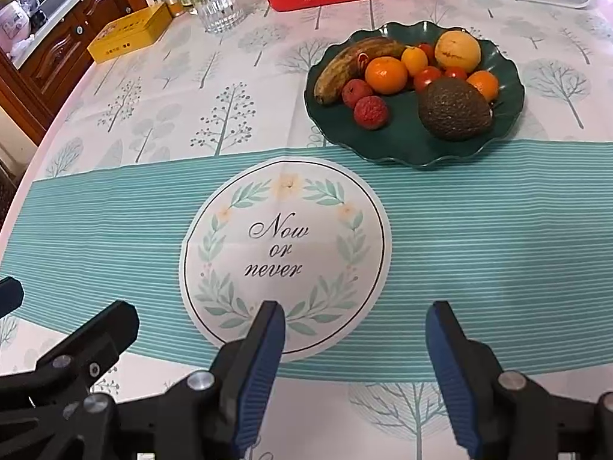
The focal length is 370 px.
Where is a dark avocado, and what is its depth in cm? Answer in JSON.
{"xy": [451, 108], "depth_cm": 31.3}
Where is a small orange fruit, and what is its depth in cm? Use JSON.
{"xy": [384, 76], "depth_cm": 37.1}
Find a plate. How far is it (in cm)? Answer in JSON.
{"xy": [401, 141], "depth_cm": 36.2}
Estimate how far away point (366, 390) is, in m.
0.254
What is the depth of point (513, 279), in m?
0.280
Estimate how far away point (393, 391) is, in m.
0.251
